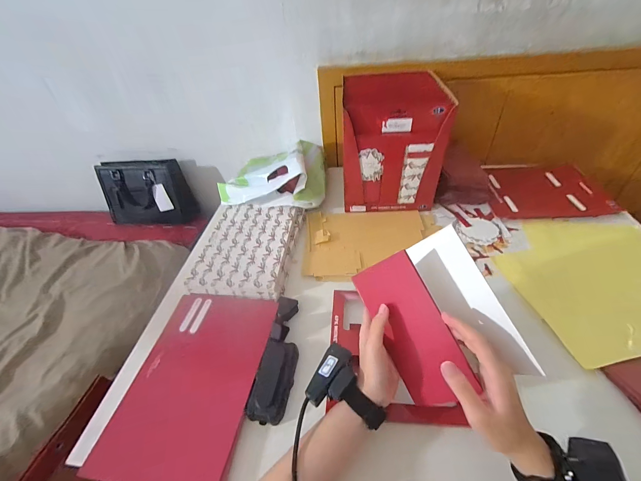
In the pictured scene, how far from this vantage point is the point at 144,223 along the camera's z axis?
957 millimetres

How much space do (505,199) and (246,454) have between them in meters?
0.703

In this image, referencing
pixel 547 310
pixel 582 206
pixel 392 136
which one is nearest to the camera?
pixel 547 310

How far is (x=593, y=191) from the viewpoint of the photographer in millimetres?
632

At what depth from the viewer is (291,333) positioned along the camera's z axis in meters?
0.465

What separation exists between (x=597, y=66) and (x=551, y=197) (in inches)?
12.35

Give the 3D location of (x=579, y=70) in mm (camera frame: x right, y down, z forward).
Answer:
(610, -399, 663)

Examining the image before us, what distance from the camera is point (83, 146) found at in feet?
4.943

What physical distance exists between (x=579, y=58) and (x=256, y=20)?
2.510 feet

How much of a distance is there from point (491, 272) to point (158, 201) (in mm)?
935

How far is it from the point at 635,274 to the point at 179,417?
784 millimetres

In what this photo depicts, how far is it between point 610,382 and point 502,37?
0.689m

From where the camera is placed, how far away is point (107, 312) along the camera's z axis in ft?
2.151

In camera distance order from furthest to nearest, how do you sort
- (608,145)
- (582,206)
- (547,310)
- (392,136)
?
(608,145) → (582,206) → (392,136) → (547,310)

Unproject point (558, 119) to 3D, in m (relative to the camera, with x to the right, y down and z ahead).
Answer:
(0.649, -0.330, 0.768)

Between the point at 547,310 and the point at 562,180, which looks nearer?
the point at 547,310

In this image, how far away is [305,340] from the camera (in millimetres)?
459

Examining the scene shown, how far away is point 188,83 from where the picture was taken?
821 millimetres

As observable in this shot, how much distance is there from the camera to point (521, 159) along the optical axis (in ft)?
2.900

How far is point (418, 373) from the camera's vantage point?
33.8cm

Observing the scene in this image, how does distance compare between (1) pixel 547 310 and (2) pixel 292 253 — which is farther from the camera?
(2) pixel 292 253

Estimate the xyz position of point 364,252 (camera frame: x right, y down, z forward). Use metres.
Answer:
(0.089, 0.025, 0.571)

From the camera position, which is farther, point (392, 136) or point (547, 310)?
point (392, 136)
